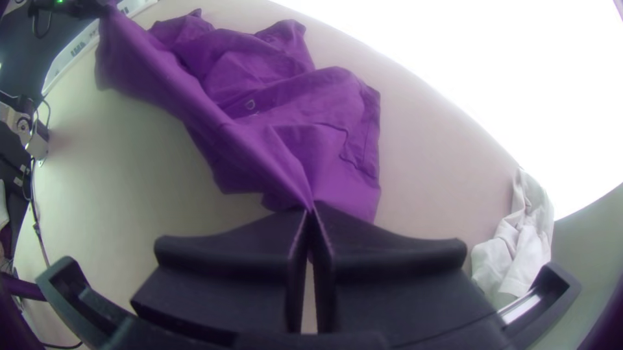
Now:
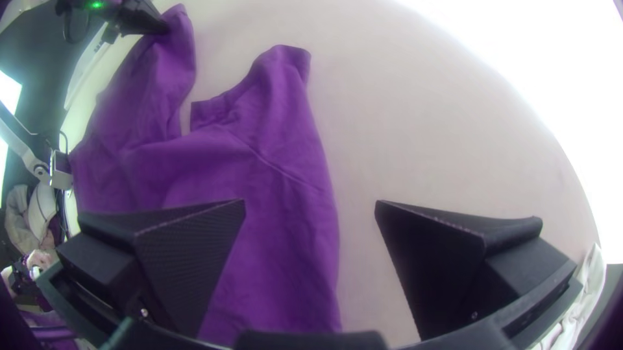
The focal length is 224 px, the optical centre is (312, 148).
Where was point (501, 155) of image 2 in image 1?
[397, 101]
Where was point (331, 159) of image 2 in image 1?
hidden
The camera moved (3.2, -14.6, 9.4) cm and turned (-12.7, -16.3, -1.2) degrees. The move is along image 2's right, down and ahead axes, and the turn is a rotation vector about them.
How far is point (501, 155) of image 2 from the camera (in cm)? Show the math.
In image 1: (397, 101)
Lens distortion: too large to triangulate
Depth by eye ≈ 16.8 cm
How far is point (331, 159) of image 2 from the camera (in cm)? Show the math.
In image 1: hidden, so can't triangulate
Depth by eye ≈ 19.6 cm
